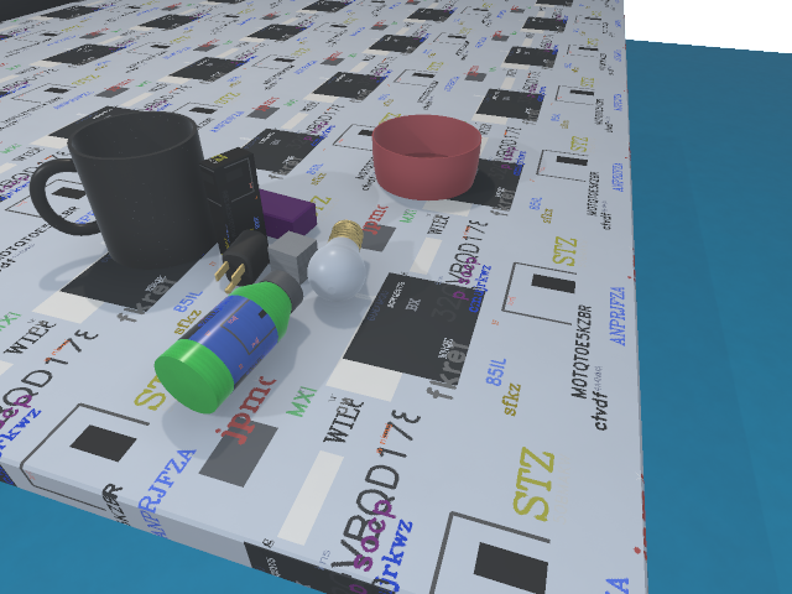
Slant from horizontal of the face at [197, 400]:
90°
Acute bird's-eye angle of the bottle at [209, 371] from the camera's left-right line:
65°
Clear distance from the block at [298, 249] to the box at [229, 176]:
3 cm
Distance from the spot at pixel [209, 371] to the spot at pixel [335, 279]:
11 cm
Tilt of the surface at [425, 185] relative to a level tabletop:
85°
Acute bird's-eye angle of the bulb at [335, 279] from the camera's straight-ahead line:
4°
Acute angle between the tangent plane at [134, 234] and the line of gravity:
0°
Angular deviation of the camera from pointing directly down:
51°
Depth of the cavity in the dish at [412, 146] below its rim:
4 cm
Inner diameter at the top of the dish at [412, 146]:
10 cm
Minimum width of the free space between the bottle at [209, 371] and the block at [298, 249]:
3 cm
